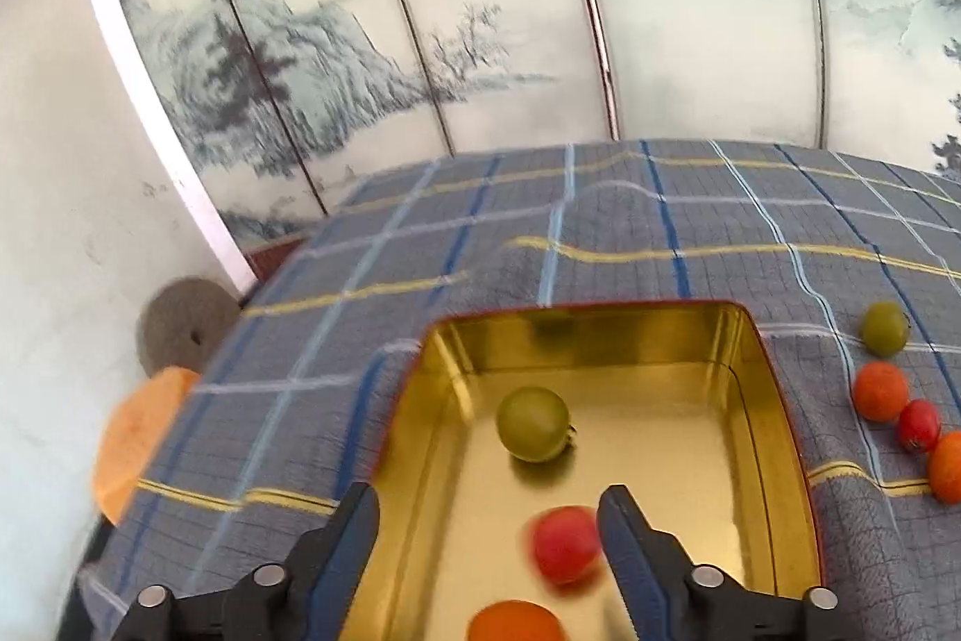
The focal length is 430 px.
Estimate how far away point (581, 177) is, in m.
0.444
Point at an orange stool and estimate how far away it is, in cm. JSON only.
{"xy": [138, 437], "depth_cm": 60.2}
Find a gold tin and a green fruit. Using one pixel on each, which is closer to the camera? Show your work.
Gold tin: pixel (790, 458), depth ≈ 13.7 cm
Green fruit: pixel (533, 423), depth ≈ 19.9 cm
Depths: 13.7 < 19.9
Closer to the camera: gold tin
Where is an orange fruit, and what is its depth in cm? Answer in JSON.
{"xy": [517, 639], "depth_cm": 13.3}
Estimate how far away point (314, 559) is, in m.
0.078
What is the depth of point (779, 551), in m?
0.138
